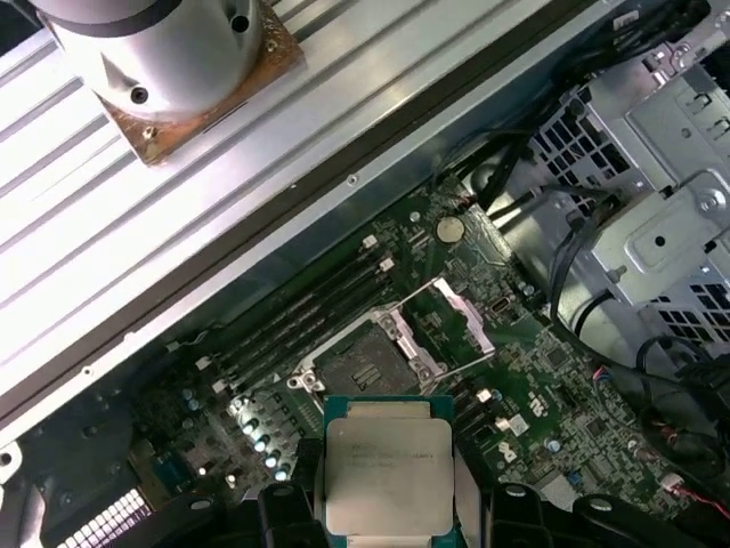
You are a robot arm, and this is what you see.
I want to know how far the spot at x=241, y=327 is from the spot at x=517, y=233. In inches, please.
approximately 8.8 inches
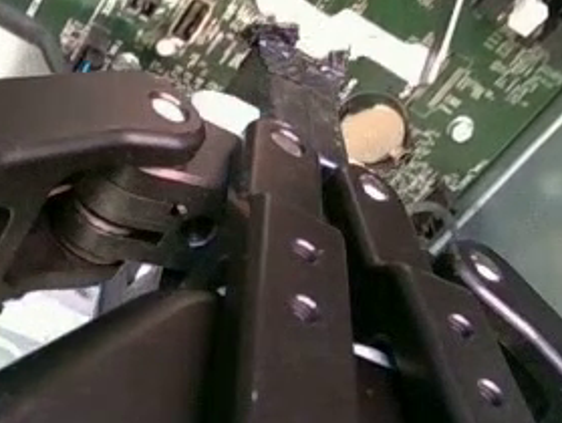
I want to know how far the spot at x=432, y=333 is from the spot at x=464, y=117. In inches, please.
approximately 6.2 inches
